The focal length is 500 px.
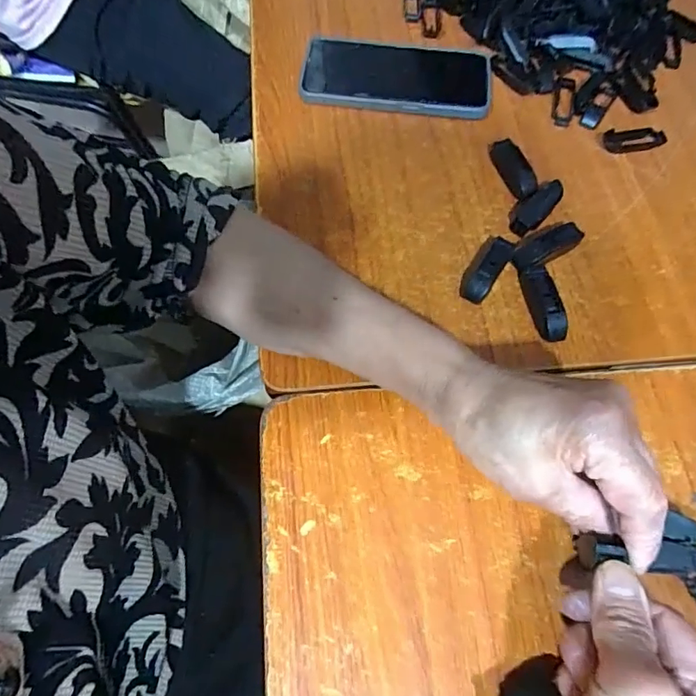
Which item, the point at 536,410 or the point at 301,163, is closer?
the point at 536,410

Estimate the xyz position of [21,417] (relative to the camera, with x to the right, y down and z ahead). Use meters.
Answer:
(-0.136, 0.029, 0.208)

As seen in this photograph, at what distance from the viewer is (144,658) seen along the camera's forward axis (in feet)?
0.91

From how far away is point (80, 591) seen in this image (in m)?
0.23

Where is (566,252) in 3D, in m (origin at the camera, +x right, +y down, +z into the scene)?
(0.164, -0.072, 0.376)

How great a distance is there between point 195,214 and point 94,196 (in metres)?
0.06

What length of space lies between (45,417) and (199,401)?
0.24 metres

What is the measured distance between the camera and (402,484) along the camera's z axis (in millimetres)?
300

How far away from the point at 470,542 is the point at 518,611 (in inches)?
1.67

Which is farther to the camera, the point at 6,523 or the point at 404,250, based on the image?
the point at 404,250

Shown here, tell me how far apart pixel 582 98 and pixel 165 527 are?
49.0cm

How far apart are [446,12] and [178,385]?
1.469 ft

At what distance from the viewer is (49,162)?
0.715 feet

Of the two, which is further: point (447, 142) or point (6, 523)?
point (447, 142)

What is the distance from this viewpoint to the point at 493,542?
0.950ft

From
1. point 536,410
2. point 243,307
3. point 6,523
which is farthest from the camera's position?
point 243,307

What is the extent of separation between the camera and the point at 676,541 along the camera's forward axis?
28.1 cm

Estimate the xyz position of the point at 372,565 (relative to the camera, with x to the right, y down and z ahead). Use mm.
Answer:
(14, 122, 281)

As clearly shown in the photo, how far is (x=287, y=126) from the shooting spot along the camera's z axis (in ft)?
1.36

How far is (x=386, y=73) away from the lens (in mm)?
443

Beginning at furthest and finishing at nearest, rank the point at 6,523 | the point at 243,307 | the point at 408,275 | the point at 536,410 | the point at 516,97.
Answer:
the point at 516,97 → the point at 408,275 → the point at 243,307 → the point at 536,410 → the point at 6,523

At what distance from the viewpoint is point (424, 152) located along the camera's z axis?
41.6cm

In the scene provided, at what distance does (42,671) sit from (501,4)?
597 mm
